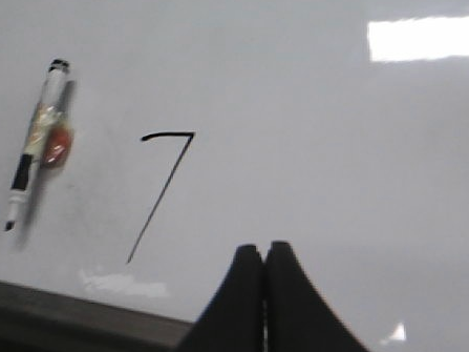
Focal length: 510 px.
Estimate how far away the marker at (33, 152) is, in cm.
40.2
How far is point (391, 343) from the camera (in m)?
0.299
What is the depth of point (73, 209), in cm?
40.5
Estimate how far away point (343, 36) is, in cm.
36.8
